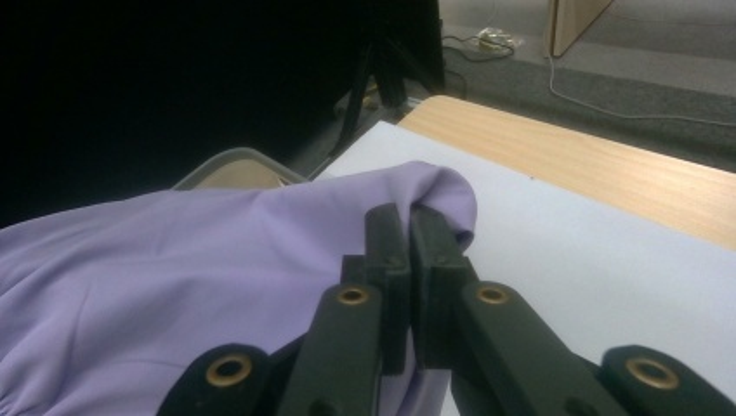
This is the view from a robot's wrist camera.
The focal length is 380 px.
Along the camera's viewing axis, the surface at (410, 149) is 42.3 cm out.
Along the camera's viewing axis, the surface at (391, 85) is 151.3 cm out.
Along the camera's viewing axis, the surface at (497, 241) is 32.0 cm out.
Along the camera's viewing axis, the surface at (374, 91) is 162.0 cm out.
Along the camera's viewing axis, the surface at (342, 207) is 14.3 cm out.
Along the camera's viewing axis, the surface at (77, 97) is 83.8 cm out.
